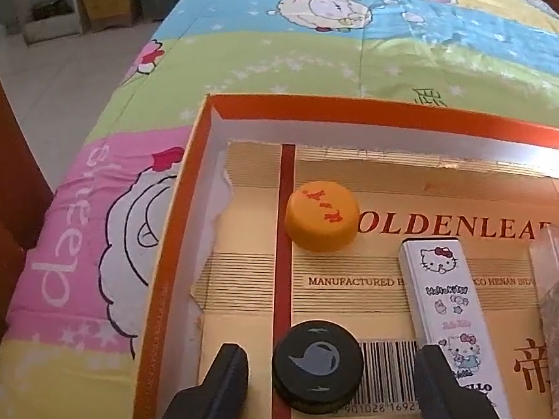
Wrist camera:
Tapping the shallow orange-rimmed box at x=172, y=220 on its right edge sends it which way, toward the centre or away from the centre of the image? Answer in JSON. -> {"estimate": "away from the centre"}
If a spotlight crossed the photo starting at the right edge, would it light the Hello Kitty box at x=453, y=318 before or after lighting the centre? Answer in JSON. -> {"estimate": "before"}
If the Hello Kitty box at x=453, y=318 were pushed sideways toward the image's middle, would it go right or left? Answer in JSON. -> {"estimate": "left"}
